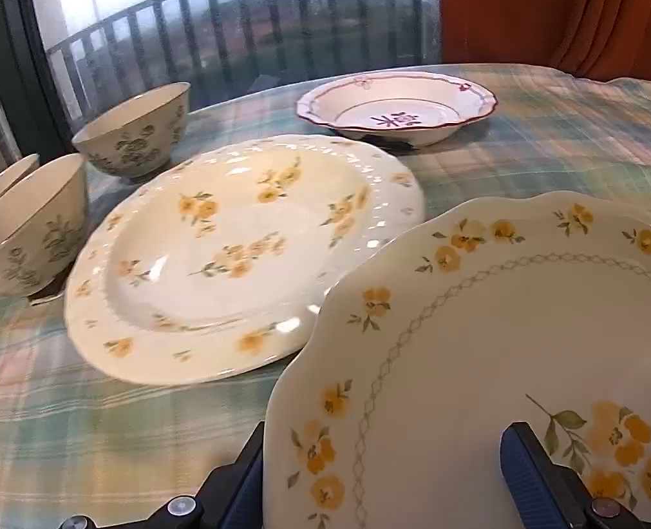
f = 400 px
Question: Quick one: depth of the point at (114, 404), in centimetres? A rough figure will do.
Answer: 18 centimetres.

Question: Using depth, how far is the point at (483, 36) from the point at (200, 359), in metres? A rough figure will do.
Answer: 0.53 metres.

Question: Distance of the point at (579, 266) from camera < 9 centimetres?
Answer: Nope.

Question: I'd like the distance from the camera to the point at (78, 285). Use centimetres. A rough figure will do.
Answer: 20 centimetres.

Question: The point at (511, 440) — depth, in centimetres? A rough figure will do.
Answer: 9 centimetres.

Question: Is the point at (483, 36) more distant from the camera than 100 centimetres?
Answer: Nope.

